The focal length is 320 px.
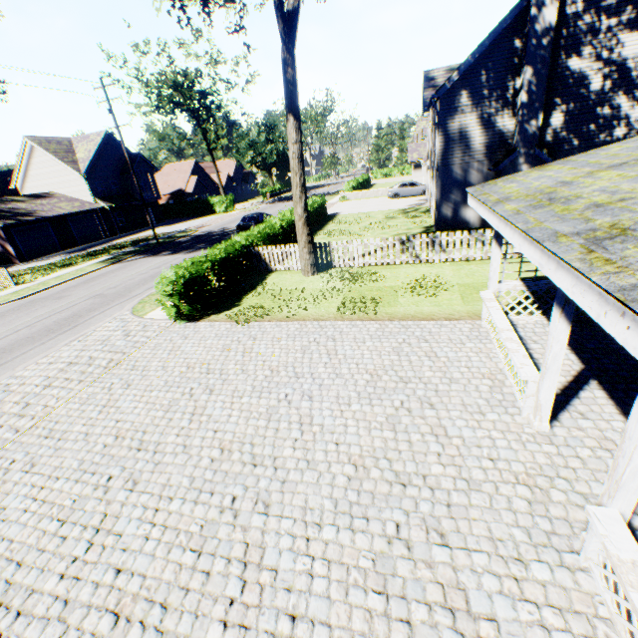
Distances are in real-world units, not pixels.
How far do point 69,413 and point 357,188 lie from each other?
4253 centimetres

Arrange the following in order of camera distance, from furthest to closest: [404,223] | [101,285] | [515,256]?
[404,223] → [101,285] → [515,256]

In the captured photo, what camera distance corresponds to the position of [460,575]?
148 inches

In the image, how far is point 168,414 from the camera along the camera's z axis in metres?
7.12

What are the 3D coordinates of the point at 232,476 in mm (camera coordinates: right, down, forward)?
(-1466, 2669, 5422)

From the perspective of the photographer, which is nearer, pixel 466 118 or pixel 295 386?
pixel 295 386

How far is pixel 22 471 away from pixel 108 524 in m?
2.78

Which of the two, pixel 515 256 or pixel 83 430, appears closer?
pixel 83 430

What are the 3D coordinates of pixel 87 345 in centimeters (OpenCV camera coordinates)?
(-791, 90, 1089)

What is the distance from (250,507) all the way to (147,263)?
69.6 ft

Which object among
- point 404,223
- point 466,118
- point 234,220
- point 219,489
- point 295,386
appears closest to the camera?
point 219,489

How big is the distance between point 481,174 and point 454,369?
1486 cm

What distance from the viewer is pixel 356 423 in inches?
241

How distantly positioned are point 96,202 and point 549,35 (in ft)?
137

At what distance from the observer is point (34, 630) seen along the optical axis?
3822 mm

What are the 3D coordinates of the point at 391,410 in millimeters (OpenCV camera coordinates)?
(1431, 1806, 6316)

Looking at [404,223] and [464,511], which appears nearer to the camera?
[464,511]

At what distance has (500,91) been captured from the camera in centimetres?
1570

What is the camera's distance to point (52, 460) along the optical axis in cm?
632

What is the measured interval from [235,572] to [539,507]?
4111 mm

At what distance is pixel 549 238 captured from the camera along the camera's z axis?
343 centimetres

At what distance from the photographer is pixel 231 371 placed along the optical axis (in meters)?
8.34

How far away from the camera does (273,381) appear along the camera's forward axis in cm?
771
